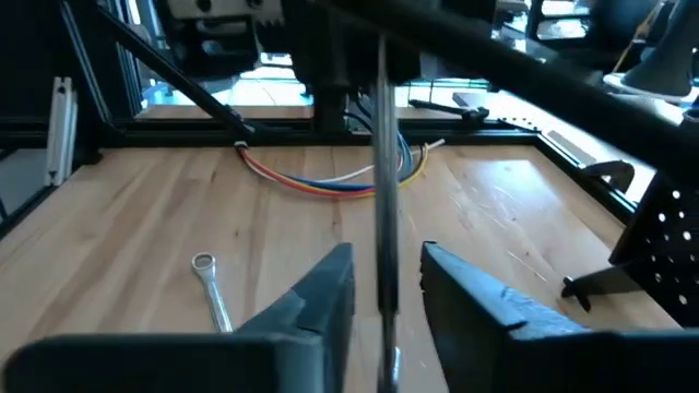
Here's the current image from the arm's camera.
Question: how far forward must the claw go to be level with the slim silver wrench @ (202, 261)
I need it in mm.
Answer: approx. 217 mm

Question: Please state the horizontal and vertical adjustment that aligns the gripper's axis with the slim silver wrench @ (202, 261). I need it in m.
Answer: left by 0.168 m / down by 0.131 m

